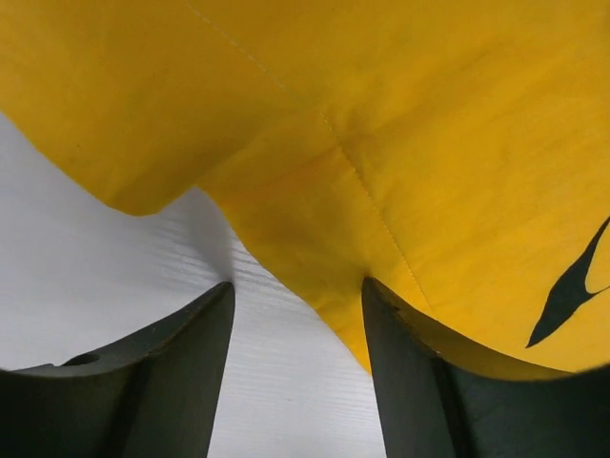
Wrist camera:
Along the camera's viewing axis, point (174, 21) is 9.5 centimetres out.
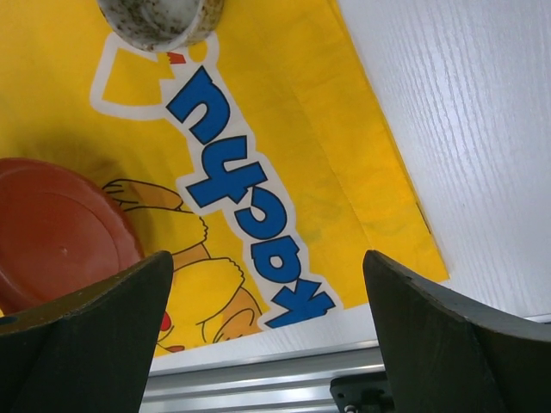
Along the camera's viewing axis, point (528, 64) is 19.8 centimetres out.
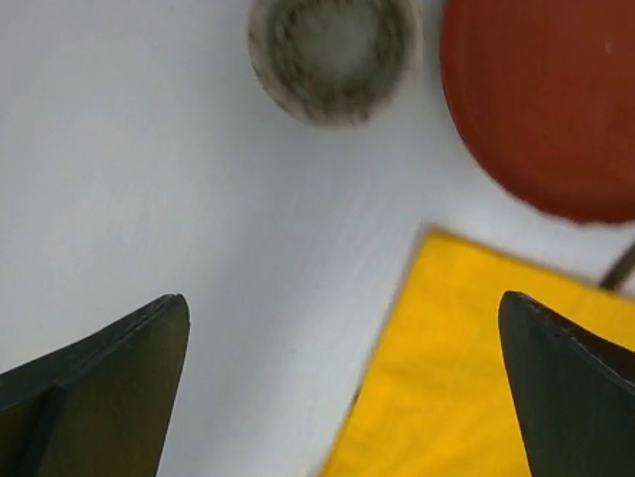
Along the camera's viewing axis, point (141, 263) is 29.6 centimetres out.
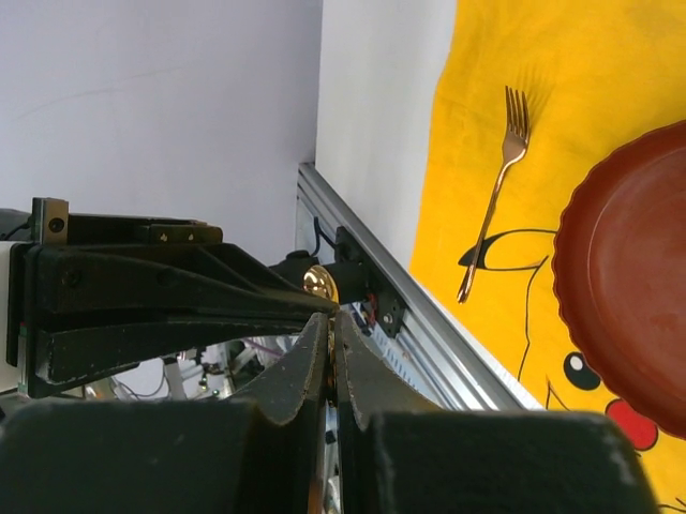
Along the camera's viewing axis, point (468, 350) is 43.3 centimetres out.
